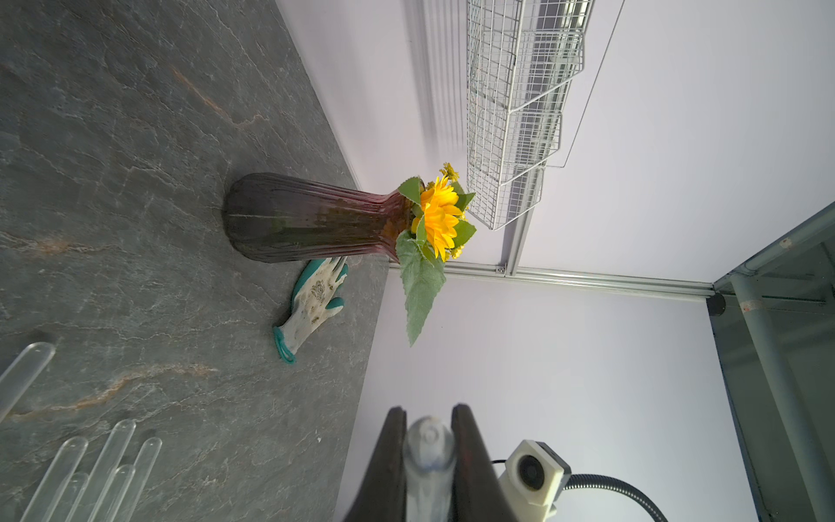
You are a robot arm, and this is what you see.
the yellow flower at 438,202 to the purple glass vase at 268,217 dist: 0.192 metres
